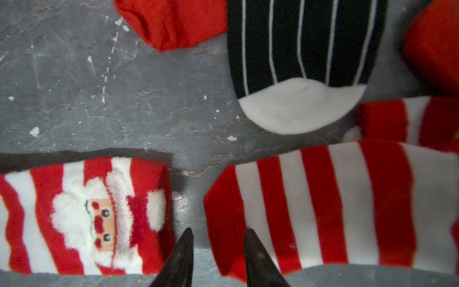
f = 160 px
For a straight-on approach to the red sock @ x=172, y=24, what lateral and vertical repositioning does the gripper need first? left by 30 millimetres, up by 104 millimetres
How far should I advance the hand so its fingertips are level with the red sock @ x=172, y=24? 52 millimetres
Along the direction of approach, how far does the red-and-white striped sock @ x=85, y=216 lie ahead of the tips? 14 millimetres
What direction, left or right, puts the gripper in line with the red-and-white striped sock @ x=85, y=216? left
